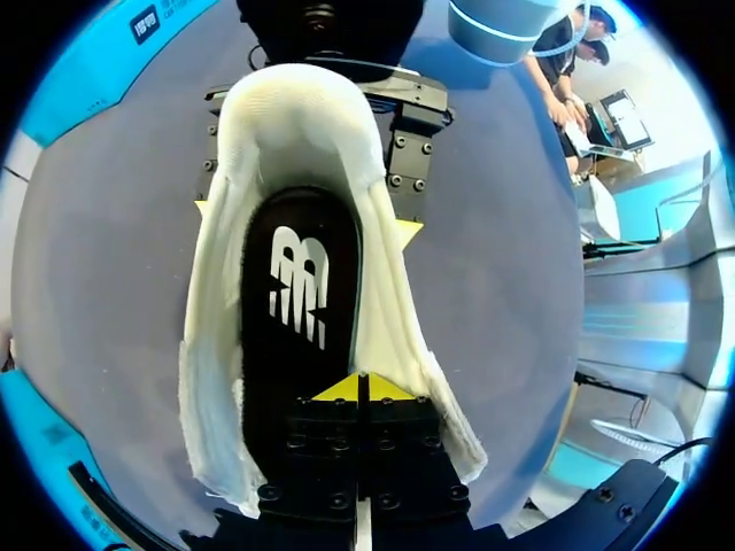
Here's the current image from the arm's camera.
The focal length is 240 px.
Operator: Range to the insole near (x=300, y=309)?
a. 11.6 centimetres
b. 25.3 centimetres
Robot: a
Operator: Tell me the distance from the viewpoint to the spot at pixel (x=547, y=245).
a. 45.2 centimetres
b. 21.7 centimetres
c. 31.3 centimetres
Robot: b
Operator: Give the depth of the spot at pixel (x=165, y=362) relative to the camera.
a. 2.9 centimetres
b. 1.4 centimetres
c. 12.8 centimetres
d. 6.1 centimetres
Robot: c
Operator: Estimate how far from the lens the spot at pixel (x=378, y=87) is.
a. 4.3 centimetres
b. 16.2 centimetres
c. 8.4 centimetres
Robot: c
